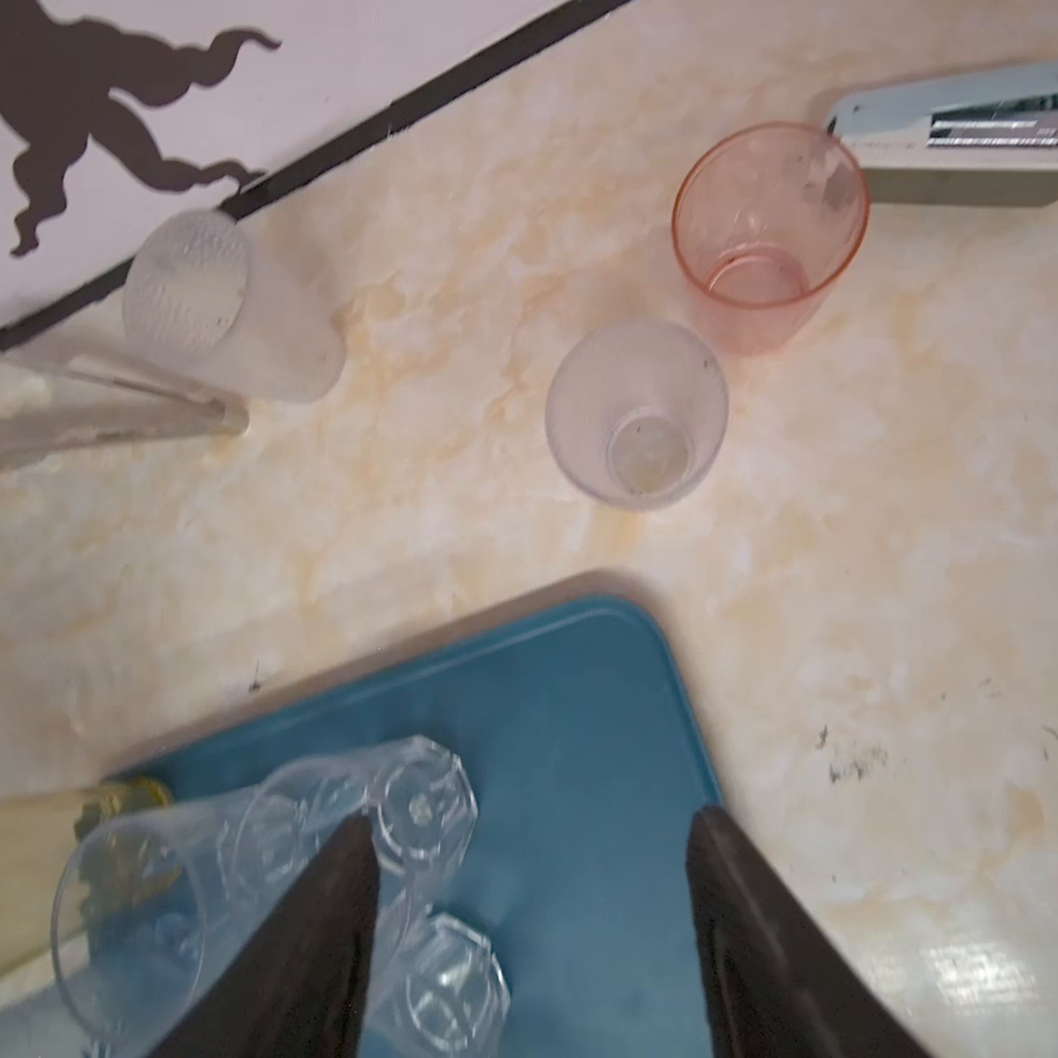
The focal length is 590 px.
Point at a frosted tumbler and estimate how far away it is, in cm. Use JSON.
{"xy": [193, 262], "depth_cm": 29.9}
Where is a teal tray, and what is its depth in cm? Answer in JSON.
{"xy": [557, 703], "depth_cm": 30.9}
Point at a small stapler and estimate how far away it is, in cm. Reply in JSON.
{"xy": [951, 141], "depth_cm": 27.3}
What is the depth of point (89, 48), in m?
0.340
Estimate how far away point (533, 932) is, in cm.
29.7
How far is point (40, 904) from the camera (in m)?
0.284
